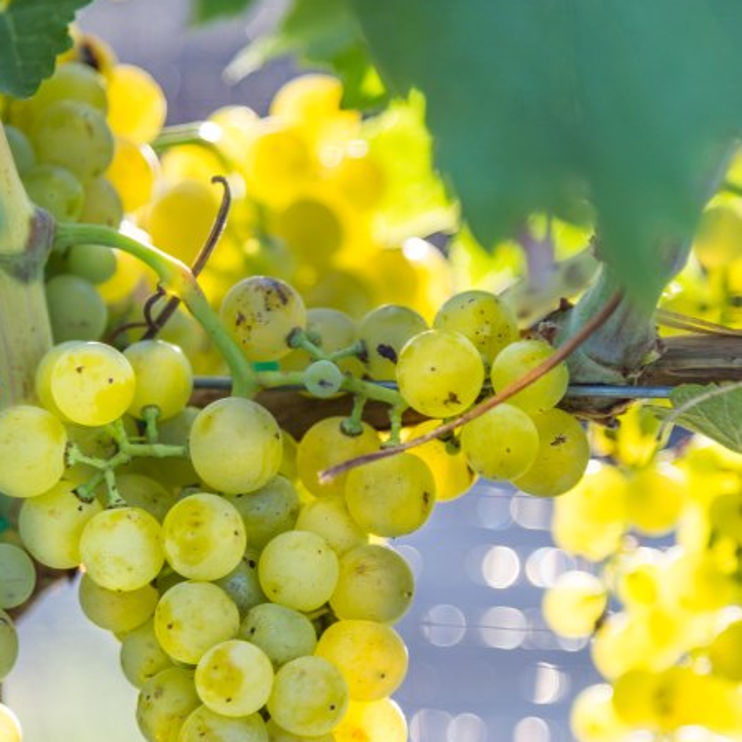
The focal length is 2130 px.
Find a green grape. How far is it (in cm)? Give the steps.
Pixel: (230, 455)
Edge pixels: (218, 399), (253, 491)
Apparent span = √((253 − 218)² + (491 − 399)²) = 98 px
True span ≈ 1.6 cm
Distance from the camera = focal length × true span / apparent span = 2130 × 1.6 / 98 = 34.8 cm
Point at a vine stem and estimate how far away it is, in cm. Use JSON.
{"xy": [5, 247], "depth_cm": 35.0}
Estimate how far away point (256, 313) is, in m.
0.375
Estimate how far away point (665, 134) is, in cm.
27.6
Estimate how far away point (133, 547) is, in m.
0.352
